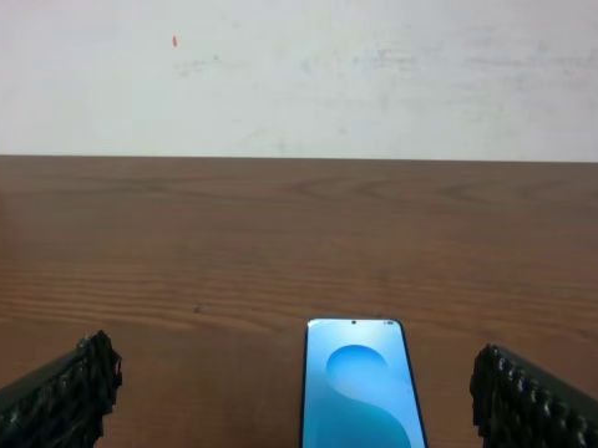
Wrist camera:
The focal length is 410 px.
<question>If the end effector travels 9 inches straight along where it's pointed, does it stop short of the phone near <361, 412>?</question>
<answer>Nope</answer>
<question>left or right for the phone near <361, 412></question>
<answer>Right</answer>
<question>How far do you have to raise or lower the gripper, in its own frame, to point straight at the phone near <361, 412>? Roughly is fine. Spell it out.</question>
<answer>Down six inches</answer>
